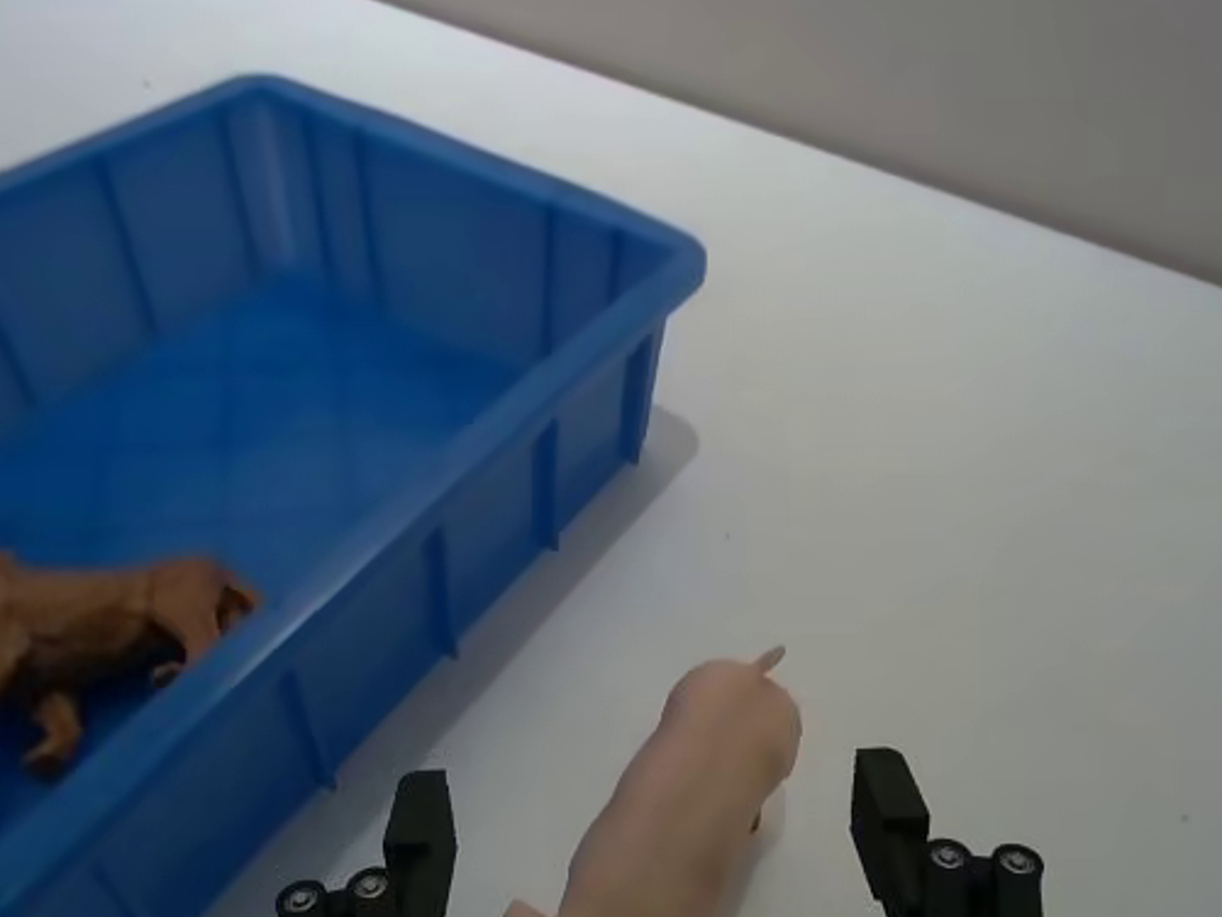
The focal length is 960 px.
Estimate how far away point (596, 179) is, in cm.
44.4
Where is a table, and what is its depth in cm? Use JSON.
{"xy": [1118, 445], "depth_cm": 34.5}
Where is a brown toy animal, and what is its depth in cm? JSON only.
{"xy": [32, 627], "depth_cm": 21.1}
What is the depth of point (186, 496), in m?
0.28
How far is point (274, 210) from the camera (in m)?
0.34
